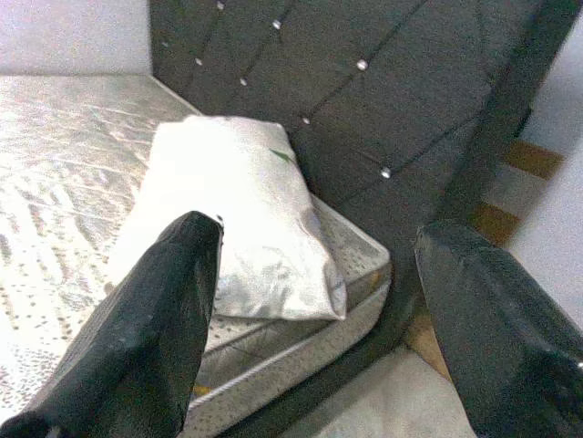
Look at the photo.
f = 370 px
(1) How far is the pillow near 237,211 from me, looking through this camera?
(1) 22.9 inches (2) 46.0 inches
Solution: 1
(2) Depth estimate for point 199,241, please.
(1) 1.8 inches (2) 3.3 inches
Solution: 2
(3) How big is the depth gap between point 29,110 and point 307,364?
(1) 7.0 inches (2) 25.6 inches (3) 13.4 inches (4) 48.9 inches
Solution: 3
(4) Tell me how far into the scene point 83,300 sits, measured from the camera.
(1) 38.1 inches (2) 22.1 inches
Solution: 2
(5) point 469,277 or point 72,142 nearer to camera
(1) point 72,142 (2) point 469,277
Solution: 2
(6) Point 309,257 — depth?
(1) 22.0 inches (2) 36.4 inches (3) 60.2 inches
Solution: 1
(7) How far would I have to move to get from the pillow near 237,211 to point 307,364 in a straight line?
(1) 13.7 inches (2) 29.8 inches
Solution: 1
